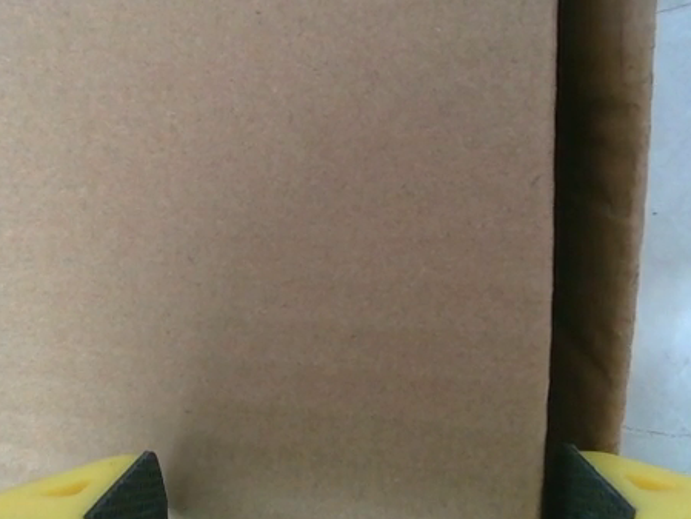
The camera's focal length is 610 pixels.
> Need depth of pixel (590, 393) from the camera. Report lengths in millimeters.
I'd estimate 98 millimetres.
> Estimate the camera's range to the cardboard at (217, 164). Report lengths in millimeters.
Roughly 96 millimetres.
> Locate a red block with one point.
No red block in view, so I can't say.
